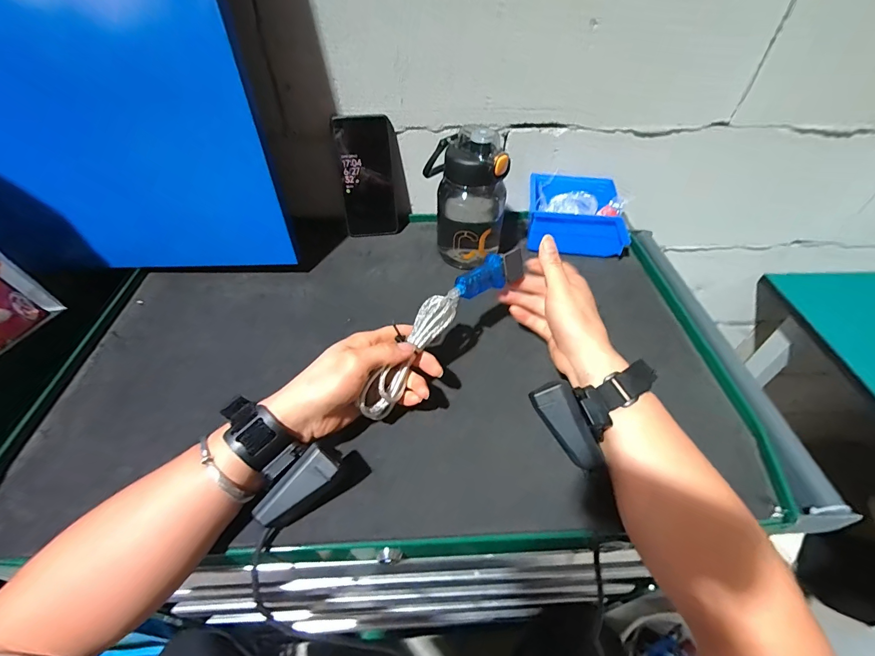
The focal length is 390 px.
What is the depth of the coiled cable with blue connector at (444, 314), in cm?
38.7
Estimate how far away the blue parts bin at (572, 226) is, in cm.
55.9
